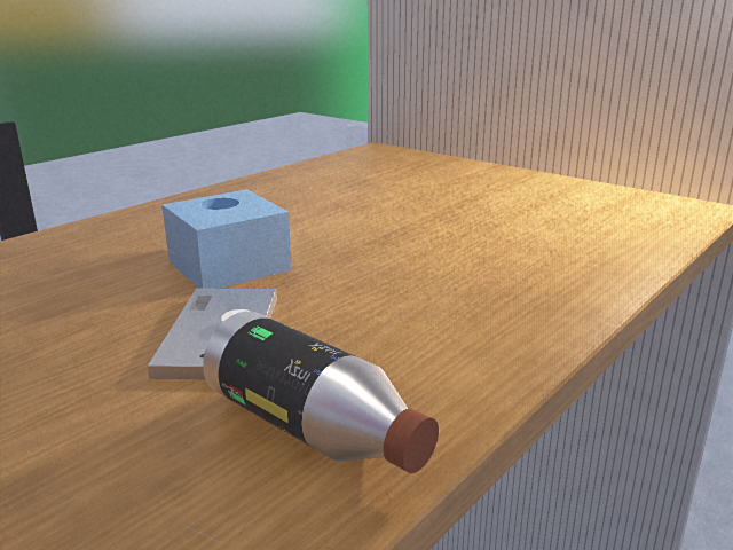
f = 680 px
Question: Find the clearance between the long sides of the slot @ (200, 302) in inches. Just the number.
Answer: 0.5

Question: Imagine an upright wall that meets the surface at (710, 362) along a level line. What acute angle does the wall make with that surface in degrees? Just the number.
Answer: 0

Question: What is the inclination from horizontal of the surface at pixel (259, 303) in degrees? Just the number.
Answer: 0

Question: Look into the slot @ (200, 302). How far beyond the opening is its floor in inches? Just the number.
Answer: 0.3

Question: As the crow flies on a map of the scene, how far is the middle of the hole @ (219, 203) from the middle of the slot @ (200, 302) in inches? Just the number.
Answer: 4.5

